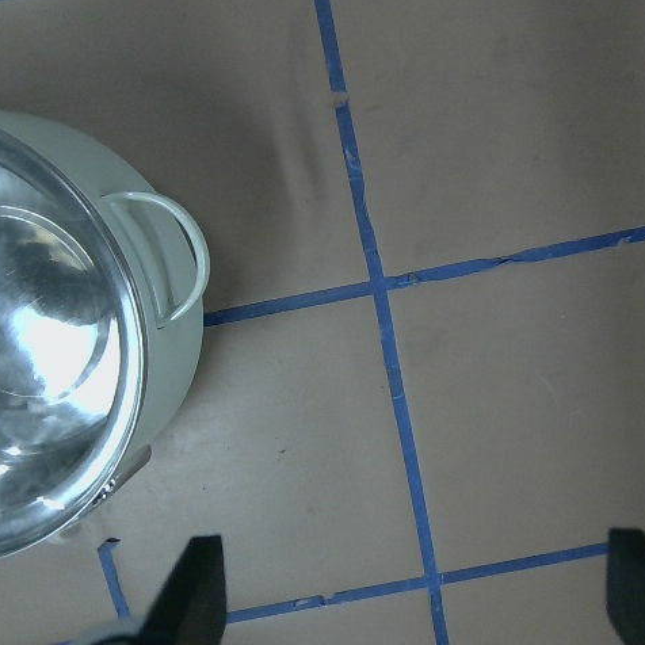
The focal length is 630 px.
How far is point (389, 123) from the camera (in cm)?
42.6
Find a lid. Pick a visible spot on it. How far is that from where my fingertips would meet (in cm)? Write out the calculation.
Where the fingertips would meet: pixel (410, 546), depth ~ 16.0 cm
Lid: pixel (34, 327), depth ~ 41.3 cm
Forward = object depth - fingertip depth = 41.3 - 16.0 = 25.3 cm
Right of the fingertips ~ -22.8 cm
Down from the fingertips ~ -5.3 cm
Total distance = sqrt(forward**2 + right**2 + down**2) = sqrt(25.3**2 + (-22.8)**2 + (-5.3)**2) = 34.5 cm
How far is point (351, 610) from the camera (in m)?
0.50
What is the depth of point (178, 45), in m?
0.41
